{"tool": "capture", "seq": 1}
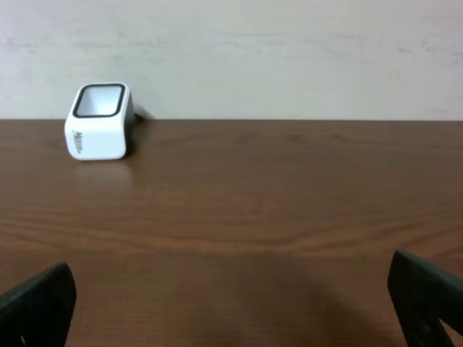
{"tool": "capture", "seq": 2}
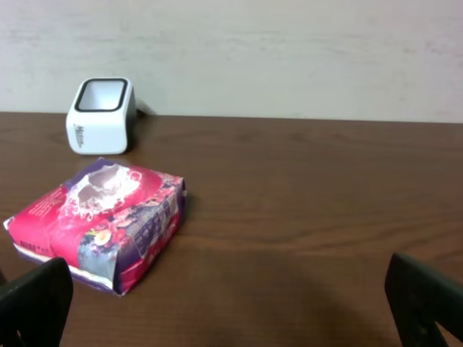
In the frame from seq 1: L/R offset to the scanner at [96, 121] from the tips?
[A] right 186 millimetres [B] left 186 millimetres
[B]
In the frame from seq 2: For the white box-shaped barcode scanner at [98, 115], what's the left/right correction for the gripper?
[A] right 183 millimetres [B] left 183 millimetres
[B]
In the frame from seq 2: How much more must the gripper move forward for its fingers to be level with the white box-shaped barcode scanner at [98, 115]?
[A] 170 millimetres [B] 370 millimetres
[B]
